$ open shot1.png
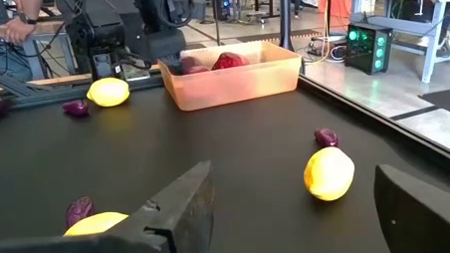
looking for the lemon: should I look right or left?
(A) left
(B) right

A

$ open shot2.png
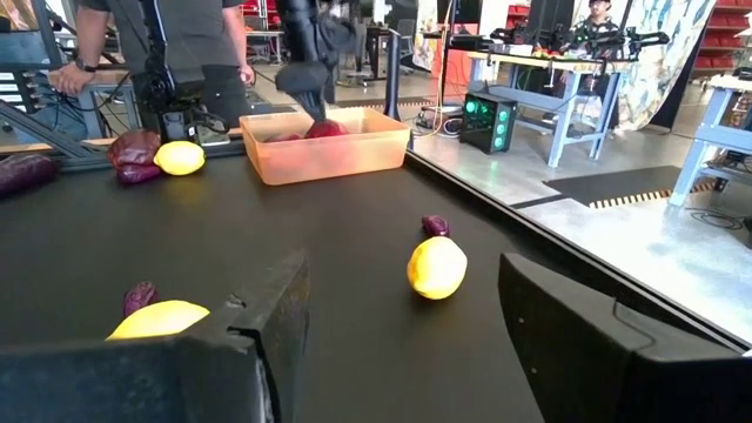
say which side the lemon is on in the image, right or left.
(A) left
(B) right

A

